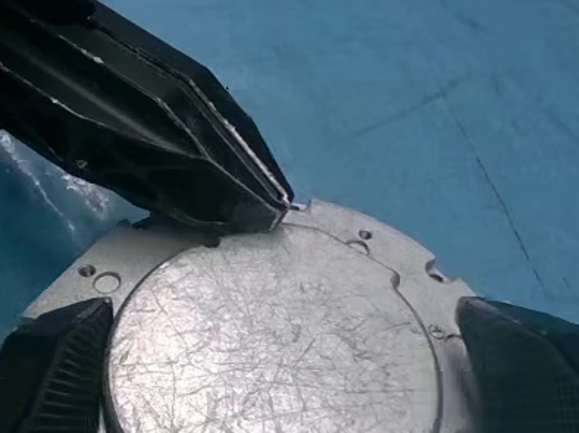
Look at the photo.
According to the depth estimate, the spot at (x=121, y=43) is 4 in from the camera.
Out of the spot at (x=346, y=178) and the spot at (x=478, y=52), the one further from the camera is the spot at (x=478, y=52).
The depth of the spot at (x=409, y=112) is 8 in.
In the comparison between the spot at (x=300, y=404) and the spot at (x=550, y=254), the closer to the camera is the spot at (x=300, y=404).
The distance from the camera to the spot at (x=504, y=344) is 4 in.
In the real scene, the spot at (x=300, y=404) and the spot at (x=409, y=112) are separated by 6 in, point to point.
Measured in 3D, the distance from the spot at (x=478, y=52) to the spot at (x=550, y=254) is 4 in.
